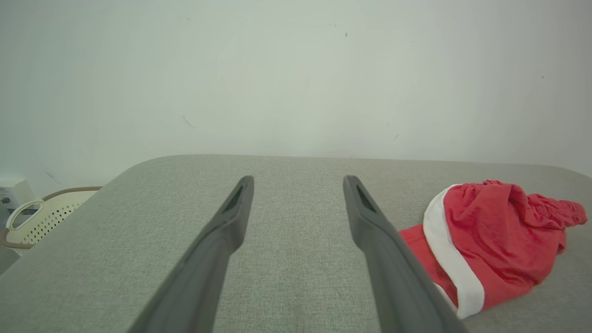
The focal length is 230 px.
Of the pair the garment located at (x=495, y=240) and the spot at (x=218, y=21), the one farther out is the spot at (x=218, y=21).
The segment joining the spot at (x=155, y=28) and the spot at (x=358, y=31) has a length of 0.45 meters.
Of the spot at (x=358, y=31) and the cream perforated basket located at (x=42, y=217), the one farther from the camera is the cream perforated basket located at (x=42, y=217).
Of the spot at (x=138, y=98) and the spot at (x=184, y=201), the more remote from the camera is the spot at (x=138, y=98).
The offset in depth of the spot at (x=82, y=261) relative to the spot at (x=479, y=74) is -0.32 meters.
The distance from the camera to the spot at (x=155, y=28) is 0.49 meters.
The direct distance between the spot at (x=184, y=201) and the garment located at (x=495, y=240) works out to 0.36 meters.
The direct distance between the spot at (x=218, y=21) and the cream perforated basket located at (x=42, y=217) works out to 0.73 meters.
